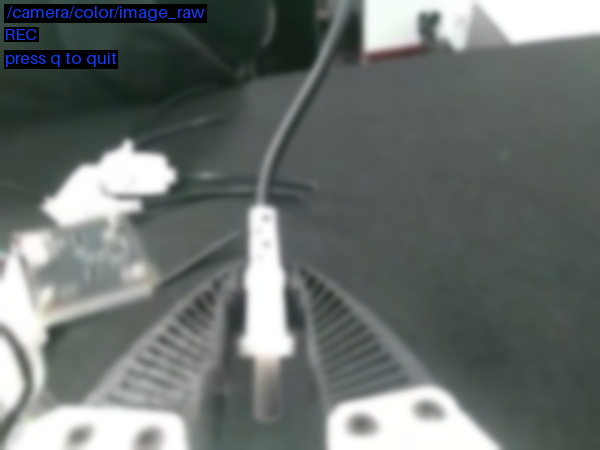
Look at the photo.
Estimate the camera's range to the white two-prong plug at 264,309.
~0.118 meters
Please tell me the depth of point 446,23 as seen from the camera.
~1.319 meters
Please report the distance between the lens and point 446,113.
~0.334 meters
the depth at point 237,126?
~0.373 meters
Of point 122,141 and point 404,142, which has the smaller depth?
point 404,142
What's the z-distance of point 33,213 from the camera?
~0.341 meters
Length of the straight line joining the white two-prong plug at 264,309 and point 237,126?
~0.279 meters
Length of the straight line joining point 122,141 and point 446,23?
~1.240 meters
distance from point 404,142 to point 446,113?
~0.045 meters
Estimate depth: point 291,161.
~0.329 meters
